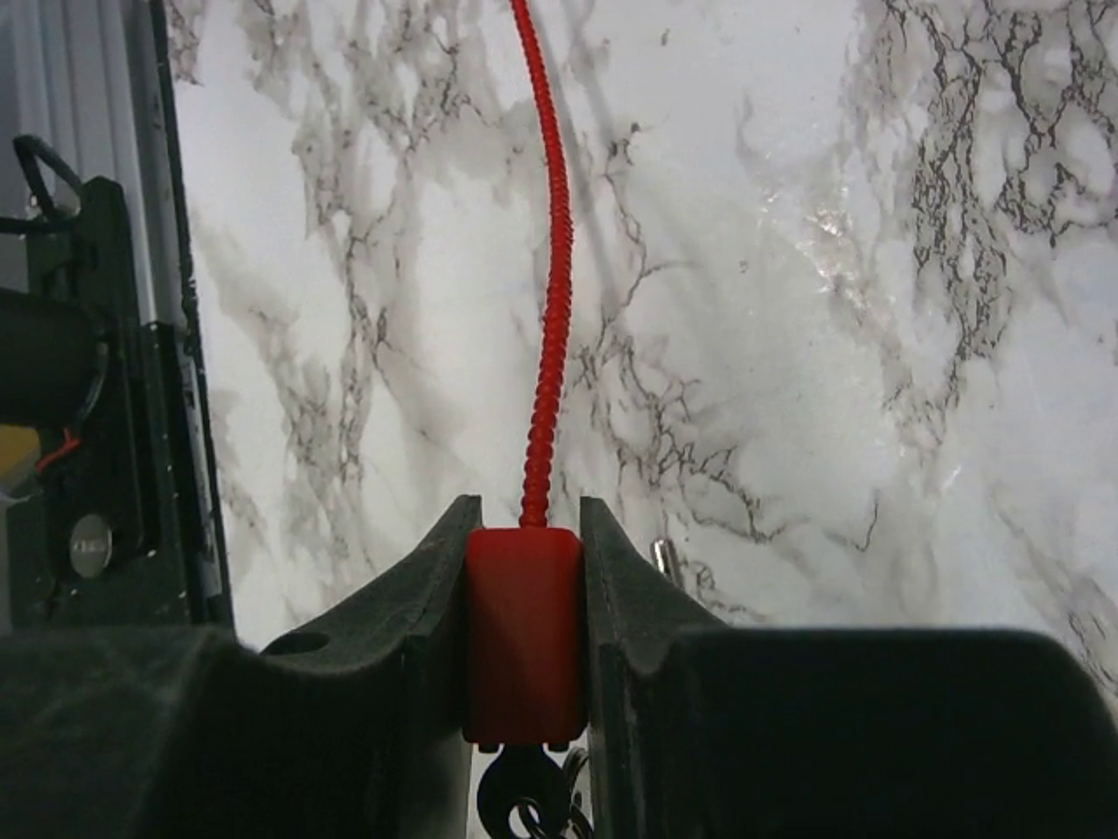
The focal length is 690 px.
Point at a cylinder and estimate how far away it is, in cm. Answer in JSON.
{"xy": [48, 339], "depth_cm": 31.2}
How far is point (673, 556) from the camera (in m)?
0.219
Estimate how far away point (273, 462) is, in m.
0.293
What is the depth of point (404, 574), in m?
0.099
